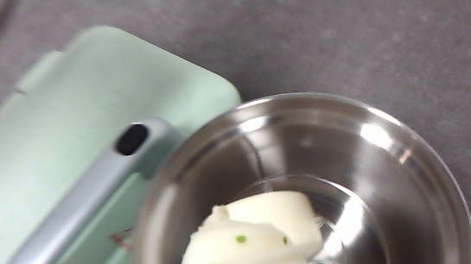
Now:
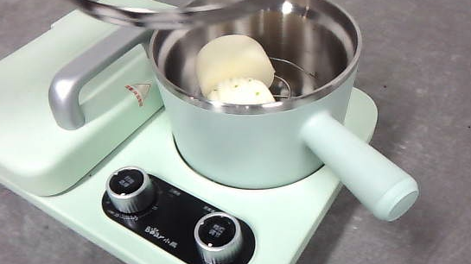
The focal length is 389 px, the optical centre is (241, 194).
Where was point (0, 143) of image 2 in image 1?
out of view
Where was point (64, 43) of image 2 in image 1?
[28, 133]
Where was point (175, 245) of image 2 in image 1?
out of view
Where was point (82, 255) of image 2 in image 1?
out of view
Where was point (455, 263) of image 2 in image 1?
out of view
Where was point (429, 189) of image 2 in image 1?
out of view
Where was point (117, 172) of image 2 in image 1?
out of view
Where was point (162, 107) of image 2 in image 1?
hidden
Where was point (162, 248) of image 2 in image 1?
out of view
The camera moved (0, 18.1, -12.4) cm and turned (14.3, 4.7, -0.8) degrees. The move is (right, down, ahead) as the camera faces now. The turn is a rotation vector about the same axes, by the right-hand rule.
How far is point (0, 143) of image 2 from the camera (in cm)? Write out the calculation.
Match in image 1: out of view, so can't triangulate
Depth by eye ~ 31.7 cm
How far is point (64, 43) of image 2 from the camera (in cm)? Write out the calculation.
Match in image 1: (28, 133)
Lens distortion: small
With the camera's turn undone = (28, 133) rotated by (-14.3, -4.7, 0.8) degrees = (-13, 227)
Parallax in y = 227 - 43 = 184 px
Pixels from centre = 227 - 194 = 33 px
Depth = (focal length * move down - pixels from centre * move ahead) / parallax = (389 * 18.1 - 33 * (-12.4)) / 184 = (7040.9 - (-409.2)) / 184 = 7450.1 / 184 = 40.5 cm
